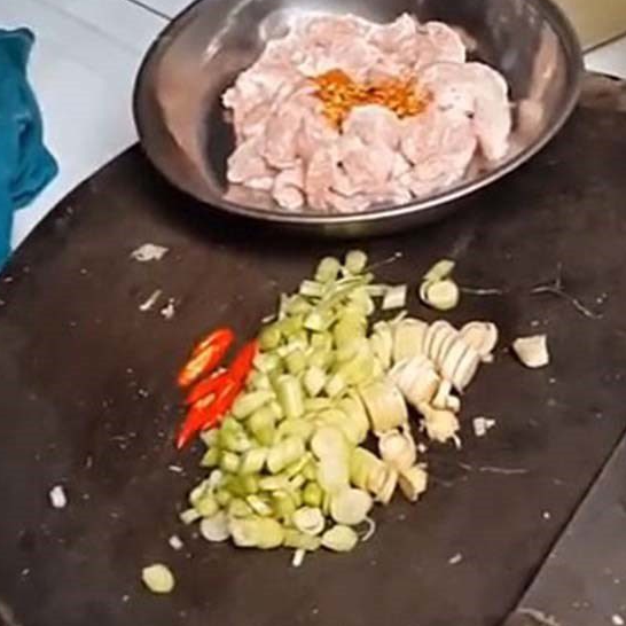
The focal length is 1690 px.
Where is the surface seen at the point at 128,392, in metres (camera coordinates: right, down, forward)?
(-0.09, 0.04, 0.80)

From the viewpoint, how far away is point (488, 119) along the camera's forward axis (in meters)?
0.88

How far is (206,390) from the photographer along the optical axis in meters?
0.79

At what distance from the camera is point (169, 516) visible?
74 cm

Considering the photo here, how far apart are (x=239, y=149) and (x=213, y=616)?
30cm

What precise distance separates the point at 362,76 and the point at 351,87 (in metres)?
0.02

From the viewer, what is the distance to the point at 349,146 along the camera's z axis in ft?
2.83

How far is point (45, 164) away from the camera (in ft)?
3.34

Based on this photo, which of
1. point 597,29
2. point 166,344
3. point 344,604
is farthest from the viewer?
point 597,29

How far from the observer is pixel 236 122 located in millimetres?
925

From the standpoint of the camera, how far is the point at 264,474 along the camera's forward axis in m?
0.72

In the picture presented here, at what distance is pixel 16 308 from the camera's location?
0.85 m

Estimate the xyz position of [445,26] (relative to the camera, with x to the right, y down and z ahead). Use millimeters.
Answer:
(74, -160, 944)

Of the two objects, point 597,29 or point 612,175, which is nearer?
point 612,175

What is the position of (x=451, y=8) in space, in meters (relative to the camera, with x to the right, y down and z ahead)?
(0.08, -0.17, 0.96)

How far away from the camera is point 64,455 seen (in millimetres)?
775

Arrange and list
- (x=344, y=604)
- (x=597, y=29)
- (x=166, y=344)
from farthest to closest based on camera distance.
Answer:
1. (x=597, y=29)
2. (x=166, y=344)
3. (x=344, y=604)

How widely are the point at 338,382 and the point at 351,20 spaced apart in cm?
28

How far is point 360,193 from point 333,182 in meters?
0.01

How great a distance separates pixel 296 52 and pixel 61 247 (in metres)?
0.18

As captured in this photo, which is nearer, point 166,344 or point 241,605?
point 241,605

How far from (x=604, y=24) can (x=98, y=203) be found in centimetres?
34

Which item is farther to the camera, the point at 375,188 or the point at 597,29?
the point at 597,29
